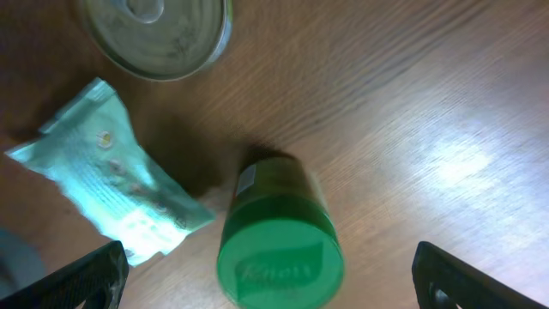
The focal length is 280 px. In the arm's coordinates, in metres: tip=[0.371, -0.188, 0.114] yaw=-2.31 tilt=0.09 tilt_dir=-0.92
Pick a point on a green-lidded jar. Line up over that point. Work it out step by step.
Green-lidded jar: at (279, 245)
Where the gripper would land: (270, 146)
Gap right in the image ≈ 0.004 m
Gap up in the image ≈ -0.022 m
Image right, in the arm's axes = (cos(yaw), sin(yaw)) = (cos(-2.31), sin(-2.31)) = (-0.674, -0.739)
Image up, in the arm's axes = (-sin(yaw), cos(yaw)) = (0.739, -0.674)
Move = gap right · image right + gap up · image up = 0.004 · (-0.674, -0.739) + (-0.022) · (0.739, -0.674) = (-0.019, 0.012) m
Target = tip + move = (0.371, -0.188) + (-0.019, 0.012) = (0.352, -0.176) m
Length of the move = √((-0.019)² + 0.012²) = 0.022 m
Already lined up (within 0.02 m)? 0.022 ≥ 0.02, so no
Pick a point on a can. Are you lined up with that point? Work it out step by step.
Can: at (159, 31)
Where the gripper would land: (270, 146)
Gap right in the image ≈ -0.060 m
Gap up in the image ≈ 0.076 m
Image right, in the arm's axes = (cos(yaw), sin(yaw)) = (cos(-2.31), sin(-2.31)) = (-0.674, -0.739)
Image up, in the arm's axes = (-sin(yaw), cos(yaw)) = (0.739, -0.674)
Move = gap right · image right + gap up · image up = -0.060 · (-0.674, -0.739) + 0.076 · (0.739, -0.674) = (0.097, -0.007) m
Target = tip + move = (0.371, -0.188) + (0.097, -0.007) = (0.468, -0.195) m
Length of the move = √(0.097² + (-0.007)²) = 0.097 m
Lined up (within 0.02 m)? 0.097 ≥ 0.02, so no
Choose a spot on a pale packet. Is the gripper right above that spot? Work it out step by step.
Pale packet: at (112, 175)
Where the gripper would land: (270, 146)
Gap right in the image ≈ -0.098 m
Gap up in the image ≈ -0.005 m
Image right, in the arm's axes = (cos(yaw), sin(yaw)) = (cos(-2.31), sin(-2.31)) = (-0.674, -0.739)
Image up, in the arm's axes = (-sin(yaw), cos(yaw)) = (0.739, -0.674)
Move = gap right · image right + gap up · image up = -0.098 · (-0.674, -0.739) + (-0.005) · (0.739, -0.674) = (0.062, 0.076) m
Target = tip + move = (0.371, -0.188) + (0.062, 0.076) = (0.433, -0.112) m
Length of the move = √(0.062² + 0.076²) = 0.098 m
Lined up (within 0.02 m)? 0.098 ≥ 0.02, so no
